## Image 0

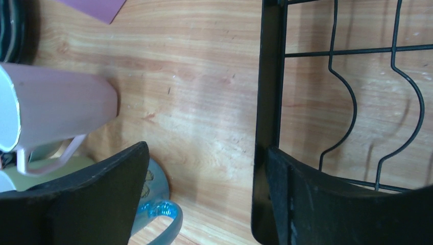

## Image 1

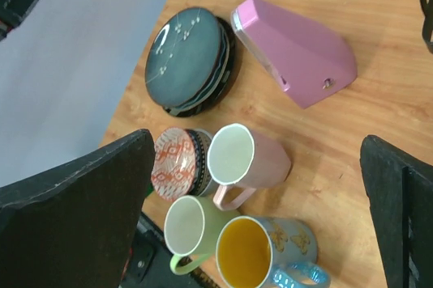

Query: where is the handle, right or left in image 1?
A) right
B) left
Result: A
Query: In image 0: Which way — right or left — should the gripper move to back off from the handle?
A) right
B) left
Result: A
